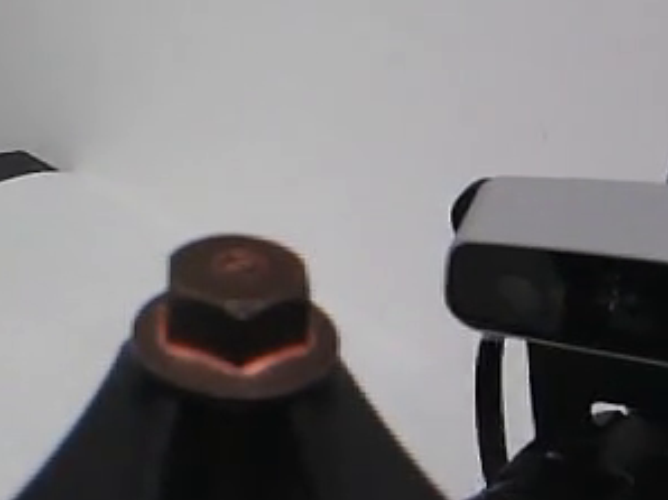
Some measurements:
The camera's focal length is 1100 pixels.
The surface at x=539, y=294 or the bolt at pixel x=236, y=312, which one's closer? bolt at pixel x=236, y=312
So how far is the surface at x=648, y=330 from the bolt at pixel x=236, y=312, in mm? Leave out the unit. 113
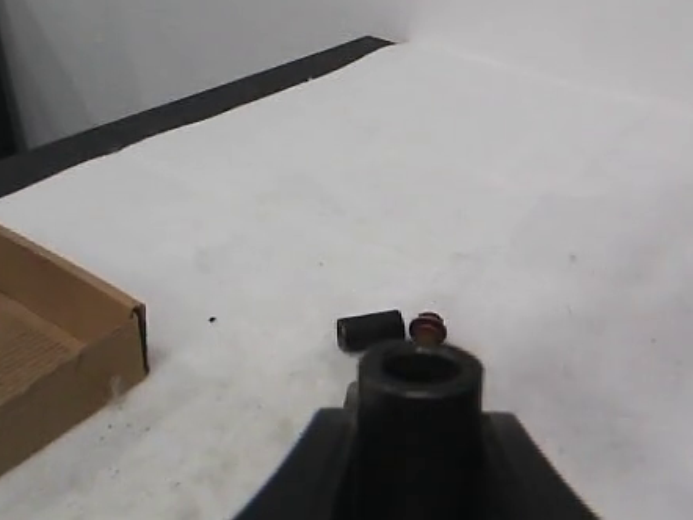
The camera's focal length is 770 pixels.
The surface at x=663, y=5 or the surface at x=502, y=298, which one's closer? surface at x=502, y=298
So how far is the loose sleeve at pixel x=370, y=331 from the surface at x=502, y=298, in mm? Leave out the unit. 94
